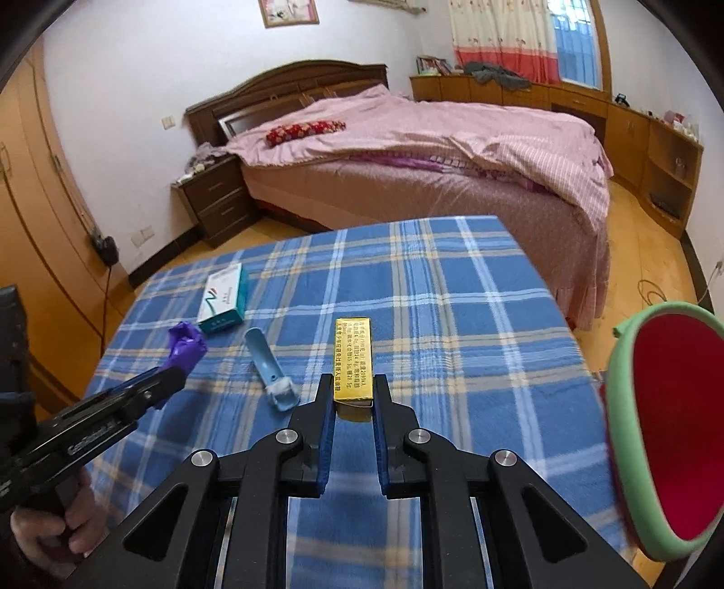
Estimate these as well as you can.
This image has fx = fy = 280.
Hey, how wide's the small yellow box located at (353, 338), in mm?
16 millimetres.
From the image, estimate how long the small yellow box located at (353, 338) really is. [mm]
46 millimetres.
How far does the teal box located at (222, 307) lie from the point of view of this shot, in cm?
25.9 centimetres.
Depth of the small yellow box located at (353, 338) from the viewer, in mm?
124 millimetres.
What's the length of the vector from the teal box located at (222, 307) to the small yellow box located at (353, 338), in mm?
191 millimetres.
